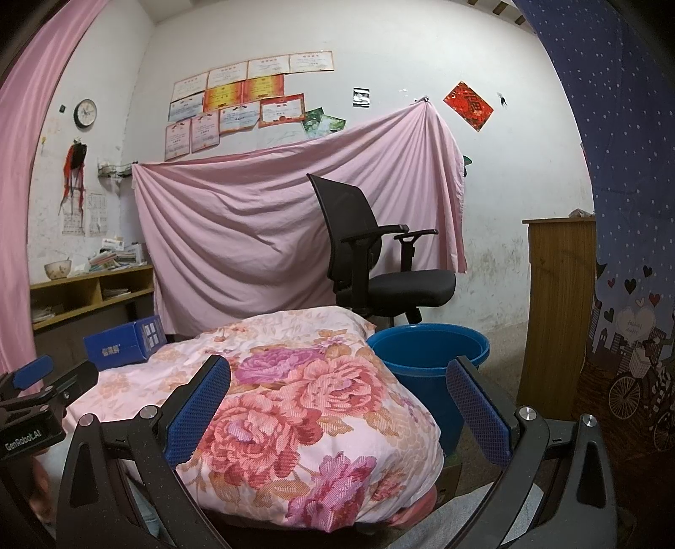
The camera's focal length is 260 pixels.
I'd like to know the distance between the spot at (446, 156) and the spot at (410, 240).
a) 79 centimetres
b) 54 centimetres

b) 54 centimetres

Estimate the distance that separates the spot at (334, 131) and the spot at (531, 247).
a) 118 centimetres
b) 233 centimetres
c) 60 centimetres

a) 118 centimetres

For this image, is the spot at (531, 247) less than 140 centimetres away from the camera?
a) No
b) Yes

b) Yes

